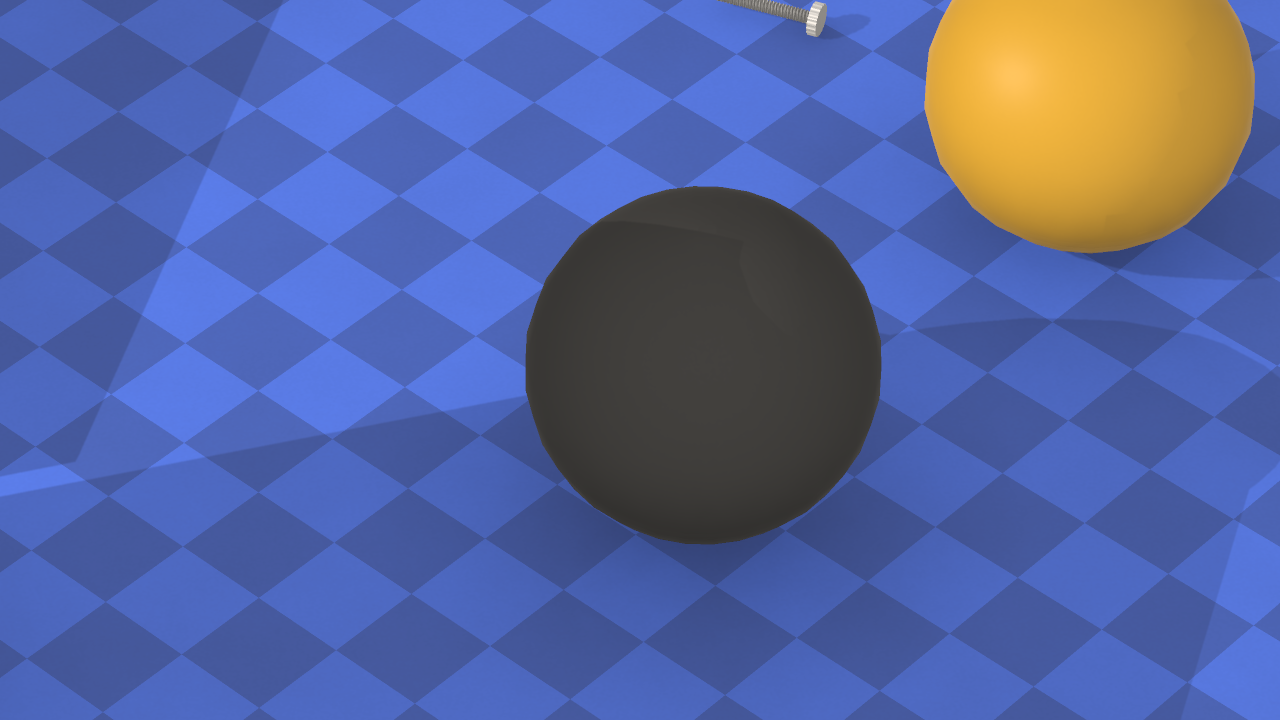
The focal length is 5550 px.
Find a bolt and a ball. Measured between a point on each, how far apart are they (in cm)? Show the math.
Bolt: at (790, 12), depth ≈ 116.1 cm
Ball: at (703, 365), depth ≈ 100.4 cm
Offset across the image ≈ 7.6 cm
Depth offset = 116.1 - 100.4 = 15.7 cm
Straight-line distance = sqrt(offset across the image^2 + depth offset^2) = sqrt(7.6^2 + 15.7^2) = 17.4 cm
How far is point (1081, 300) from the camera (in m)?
1.102
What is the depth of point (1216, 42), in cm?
108.2
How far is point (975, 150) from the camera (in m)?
1.084
